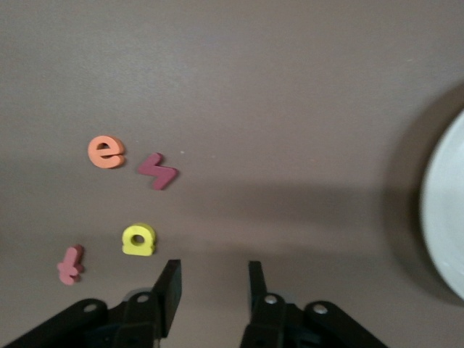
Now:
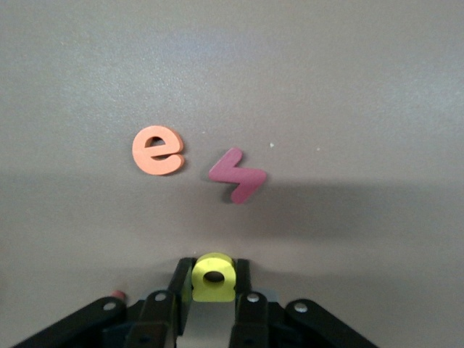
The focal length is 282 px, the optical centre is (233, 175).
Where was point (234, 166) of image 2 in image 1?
[155, 165]
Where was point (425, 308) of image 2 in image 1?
[285, 268]
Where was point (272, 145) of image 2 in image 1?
[182, 152]
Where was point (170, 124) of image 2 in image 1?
[115, 134]
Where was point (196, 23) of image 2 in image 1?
[133, 67]
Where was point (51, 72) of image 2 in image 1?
[35, 95]
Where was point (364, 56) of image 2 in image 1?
[246, 95]
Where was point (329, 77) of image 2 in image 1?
[222, 108]
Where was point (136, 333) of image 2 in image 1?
on the gripper
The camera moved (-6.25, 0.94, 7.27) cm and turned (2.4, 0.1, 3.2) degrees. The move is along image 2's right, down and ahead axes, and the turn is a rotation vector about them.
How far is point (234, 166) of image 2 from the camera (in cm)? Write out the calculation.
Match in image 1: (155, 165)
Lens distortion: small
Without the rotation = (155, 165) rotated by (-2.4, -0.1, -3.2) degrees = (154, 181)
Parallax in x = 154 - 234 = -80 px
Pixels from centre = 154 - 233 = -79 px
Depth = (focal length * move right - pixels from centre * move ahead) / parallax = (282 * (-6.25) - (-79) * 7.27) / (-80) = (-1762.5 - (-574.33)) / (-80) = -1188.17 / (-80) = 14.9 cm
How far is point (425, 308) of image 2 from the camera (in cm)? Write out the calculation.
Match in image 1: (285, 268)
Lens distortion: small
Without the rotation = (285, 268) rotated by (-2.4, -0.1, -3.2) degrees = (291, 278)
Parallax in x = 291 - 425 = -134 px
Pixels from centre = 291 - 233 = 58 px
Depth = (focal length * move right - pixels from centre * move ahead) / parallax = (282 * (-6.25) - 58 * 7.27) / (-134) = (-1762.5 - 421.66) / (-134) = -2184.16 / (-134) = 16.3 cm
